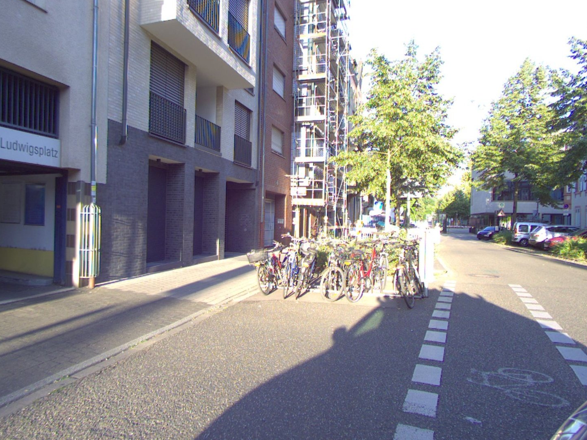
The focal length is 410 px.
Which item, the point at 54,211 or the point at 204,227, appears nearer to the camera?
the point at 54,211

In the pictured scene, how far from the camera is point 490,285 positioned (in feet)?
31.9

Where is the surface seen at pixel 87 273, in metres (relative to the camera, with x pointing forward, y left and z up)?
(7.78, 4.12, -1.03)

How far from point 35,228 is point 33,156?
85.9 inches

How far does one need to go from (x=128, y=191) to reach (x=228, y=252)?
24.0ft

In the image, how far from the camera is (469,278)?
11115 millimetres

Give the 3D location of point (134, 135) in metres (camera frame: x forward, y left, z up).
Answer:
(9.12, 3.70, 1.90)

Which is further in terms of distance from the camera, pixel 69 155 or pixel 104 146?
pixel 104 146

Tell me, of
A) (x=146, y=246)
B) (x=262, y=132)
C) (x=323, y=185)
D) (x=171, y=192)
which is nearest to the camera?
(x=146, y=246)

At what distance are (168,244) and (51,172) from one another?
4.15m

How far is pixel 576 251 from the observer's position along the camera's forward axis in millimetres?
20682

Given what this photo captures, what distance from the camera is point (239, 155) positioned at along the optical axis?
15285mm

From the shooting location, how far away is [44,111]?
26.6 ft

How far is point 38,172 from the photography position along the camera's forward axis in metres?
7.93

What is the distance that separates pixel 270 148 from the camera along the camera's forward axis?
1845 centimetres

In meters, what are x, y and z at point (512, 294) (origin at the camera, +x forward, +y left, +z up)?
(8.61, -4.35, -1.43)

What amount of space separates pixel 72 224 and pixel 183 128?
4604 millimetres

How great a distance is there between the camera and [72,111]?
738 centimetres

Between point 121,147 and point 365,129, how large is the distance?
7.20 metres

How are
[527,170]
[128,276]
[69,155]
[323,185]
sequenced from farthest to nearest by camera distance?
[527,170] > [323,185] > [128,276] > [69,155]

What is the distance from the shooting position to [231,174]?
566 inches

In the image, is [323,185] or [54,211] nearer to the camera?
[54,211]

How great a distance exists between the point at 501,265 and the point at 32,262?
14.3 metres
